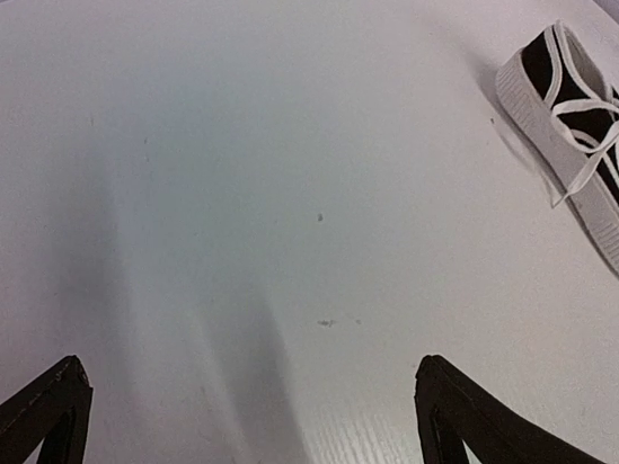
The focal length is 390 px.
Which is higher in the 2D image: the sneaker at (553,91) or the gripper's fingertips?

the sneaker at (553,91)

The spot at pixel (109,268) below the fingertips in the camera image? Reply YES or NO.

NO

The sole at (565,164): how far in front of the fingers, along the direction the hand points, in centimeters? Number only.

15.5

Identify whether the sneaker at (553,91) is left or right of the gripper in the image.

right

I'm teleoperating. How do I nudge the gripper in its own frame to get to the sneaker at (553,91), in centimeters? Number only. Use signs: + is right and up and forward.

[23.0, 5.6, 17.8]

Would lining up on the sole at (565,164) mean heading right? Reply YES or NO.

YES

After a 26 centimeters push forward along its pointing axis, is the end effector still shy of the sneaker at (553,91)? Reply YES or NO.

NO

